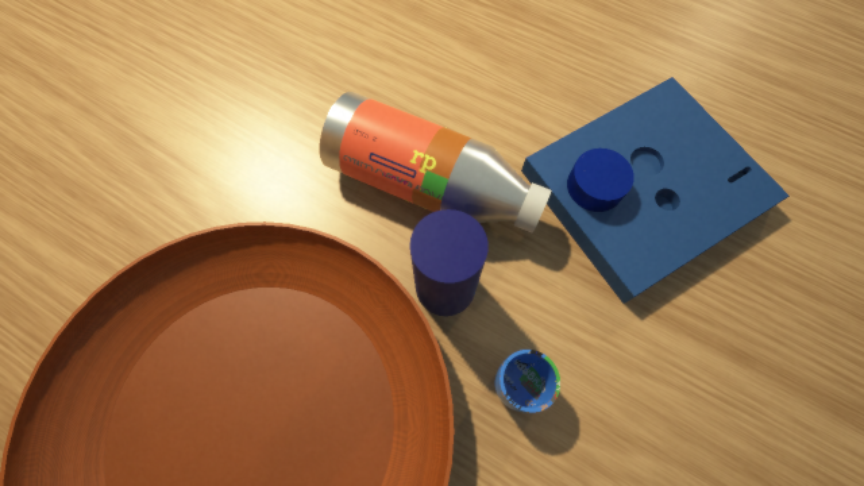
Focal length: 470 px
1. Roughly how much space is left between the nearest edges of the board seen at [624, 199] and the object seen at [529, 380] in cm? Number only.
7.2
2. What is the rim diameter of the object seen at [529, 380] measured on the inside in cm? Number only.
2.9
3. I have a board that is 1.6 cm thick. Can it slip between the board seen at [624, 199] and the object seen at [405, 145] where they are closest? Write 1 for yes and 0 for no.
0
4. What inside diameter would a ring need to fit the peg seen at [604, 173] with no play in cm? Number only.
3.8
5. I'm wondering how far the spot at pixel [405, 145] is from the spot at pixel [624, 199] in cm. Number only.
15.1
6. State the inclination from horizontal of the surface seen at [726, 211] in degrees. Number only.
0
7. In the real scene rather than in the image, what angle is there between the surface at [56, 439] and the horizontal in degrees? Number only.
38
